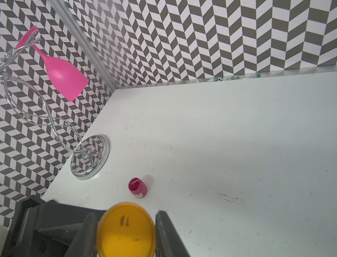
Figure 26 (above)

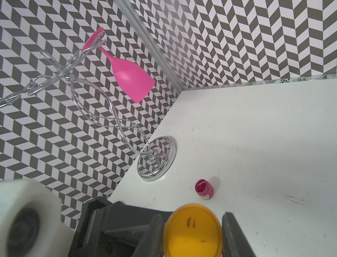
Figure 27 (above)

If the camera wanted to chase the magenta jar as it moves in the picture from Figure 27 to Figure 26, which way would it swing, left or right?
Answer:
Left.
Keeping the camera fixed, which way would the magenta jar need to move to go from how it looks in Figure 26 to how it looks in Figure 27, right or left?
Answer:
Right.
